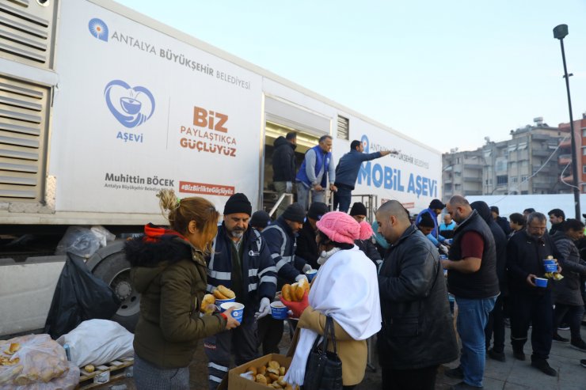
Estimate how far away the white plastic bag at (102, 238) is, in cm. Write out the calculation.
Opposite edges: (93, 225), (106, 246)
Physical size ≈ 27.0 cm
Size in pixels = √((106 - 93)² + (246 - 225)²) = 25 px
Focal length ≈ 360 px
Distance from the camera = focal length × physical size / size in pixels = 360 × 27.0 / 25 = 388.8 cm
